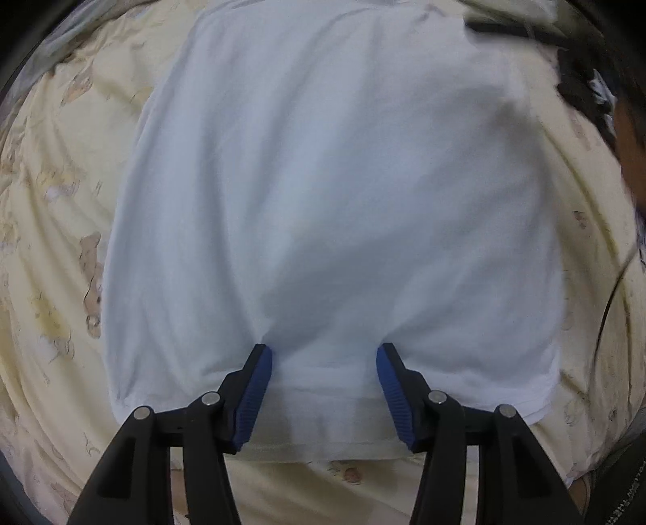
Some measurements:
<question>From where this photo was taken, how far away is point (243, 190)?
[1] 32mm [2] 61mm [3] 116mm [4] 17mm</question>
<answer>[3]</answer>
<question>What's the z-distance of the pale blue-white cotton garment near (331, 194) from the camera?
[1] 63mm [2] 111mm</question>
<answer>[2]</answer>
<question>I'd like the distance from the camera to point (166, 269).
[1] 267mm [2] 127mm</question>
<answer>[2]</answer>
<question>Is point (401, 171) further back in the scene than point (143, 385)?
[1] Yes [2] No</question>
<answer>[2]</answer>
<question>distance camera point (258, 272)
[1] 527mm [2] 251mm [3] 57mm [4] 120mm</question>
<answer>[4]</answer>
<question>What distance separates point (310, 383) from the camera?
[1] 125mm [2] 70mm</question>
<answer>[1]</answer>
<question>Need depth of point (320, 286) from the camera.
[1] 724mm [2] 397mm [3] 217mm [4] 119mm</question>
<answer>[4]</answer>
